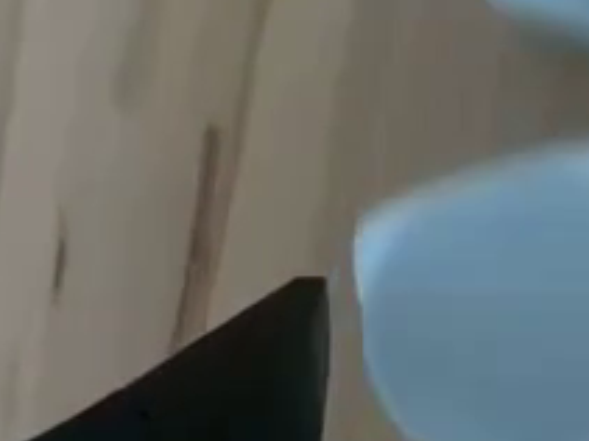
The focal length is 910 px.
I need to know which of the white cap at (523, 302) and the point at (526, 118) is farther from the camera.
the point at (526, 118)

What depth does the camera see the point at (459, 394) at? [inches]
about 4.4 in

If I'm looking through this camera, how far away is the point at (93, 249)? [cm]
about 27.2 cm

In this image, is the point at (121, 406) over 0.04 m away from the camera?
yep

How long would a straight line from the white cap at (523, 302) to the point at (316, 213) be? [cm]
about 14.3 cm

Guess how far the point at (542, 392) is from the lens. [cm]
about 11.0 cm

